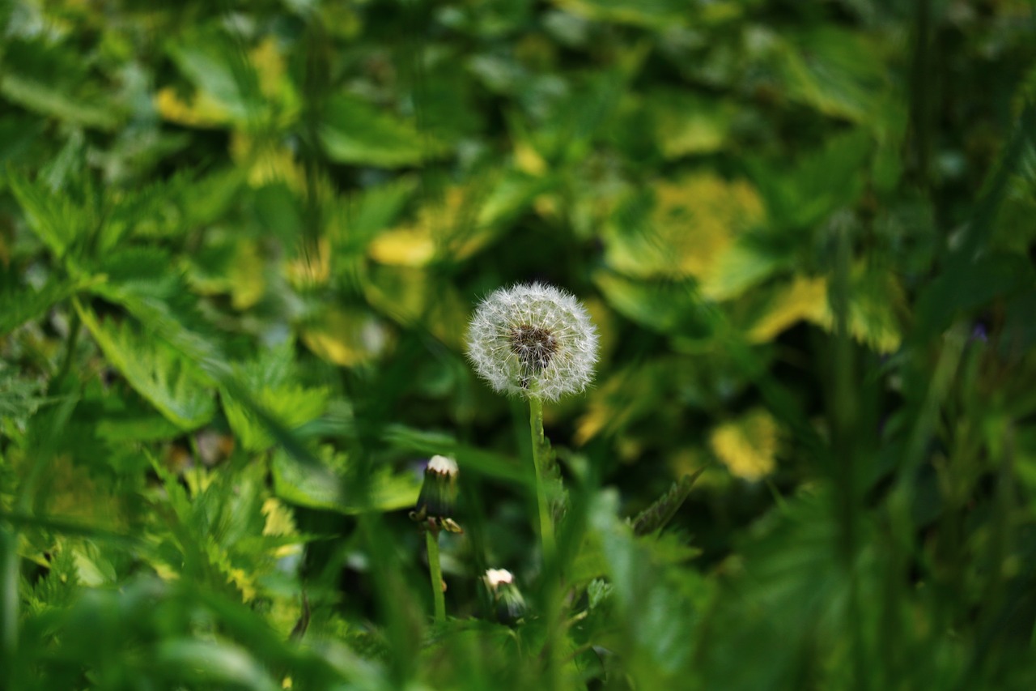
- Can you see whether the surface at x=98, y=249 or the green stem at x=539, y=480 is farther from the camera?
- The surface at x=98, y=249.
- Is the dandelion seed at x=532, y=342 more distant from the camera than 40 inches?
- No.
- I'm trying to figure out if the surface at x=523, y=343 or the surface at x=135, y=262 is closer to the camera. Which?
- The surface at x=523, y=343.
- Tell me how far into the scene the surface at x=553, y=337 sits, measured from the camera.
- 20.3 inches.
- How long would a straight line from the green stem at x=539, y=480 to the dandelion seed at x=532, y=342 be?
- 2.5 inches.
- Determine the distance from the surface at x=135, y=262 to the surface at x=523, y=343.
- 7.5 inches.
